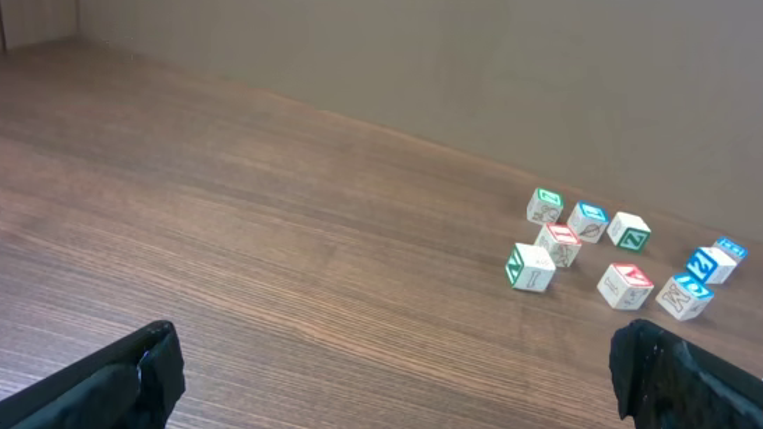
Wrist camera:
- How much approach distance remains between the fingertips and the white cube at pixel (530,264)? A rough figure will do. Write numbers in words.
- Twenty-five centimetres
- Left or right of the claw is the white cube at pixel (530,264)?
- Right
